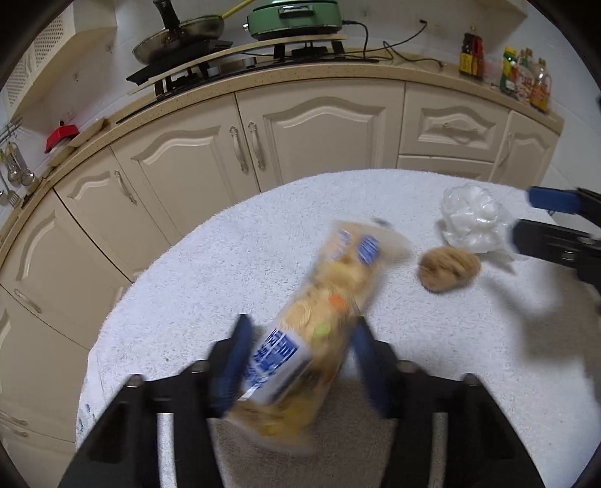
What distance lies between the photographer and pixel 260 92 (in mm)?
456

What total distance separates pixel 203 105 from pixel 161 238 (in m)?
0.567

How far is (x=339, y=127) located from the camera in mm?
547

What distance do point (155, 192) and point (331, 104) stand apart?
0.603 metres

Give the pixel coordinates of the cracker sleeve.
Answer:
[326, 311]

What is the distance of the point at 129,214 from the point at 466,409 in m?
0.981

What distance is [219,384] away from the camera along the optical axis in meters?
0.074

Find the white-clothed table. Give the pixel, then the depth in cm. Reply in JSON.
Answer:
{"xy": [225, 262], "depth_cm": 18.2}

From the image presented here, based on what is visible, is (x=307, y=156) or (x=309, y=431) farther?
(x=307, y=156)

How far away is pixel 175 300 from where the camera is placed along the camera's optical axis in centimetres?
16.7

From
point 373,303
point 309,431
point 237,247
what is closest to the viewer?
point 309,431

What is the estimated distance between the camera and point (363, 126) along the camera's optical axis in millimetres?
544

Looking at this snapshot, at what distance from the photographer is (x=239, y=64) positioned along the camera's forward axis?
1.650ft

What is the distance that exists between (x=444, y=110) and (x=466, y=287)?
0.635 m

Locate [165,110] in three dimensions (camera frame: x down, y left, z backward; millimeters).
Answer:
(-398, 354, -441)

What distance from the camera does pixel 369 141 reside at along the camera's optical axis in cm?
58.2

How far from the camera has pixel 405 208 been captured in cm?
19.8

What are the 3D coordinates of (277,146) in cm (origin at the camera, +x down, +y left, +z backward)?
(-31.6, 6.4, -58.7)

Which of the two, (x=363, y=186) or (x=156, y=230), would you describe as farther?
(x=156, y=230)
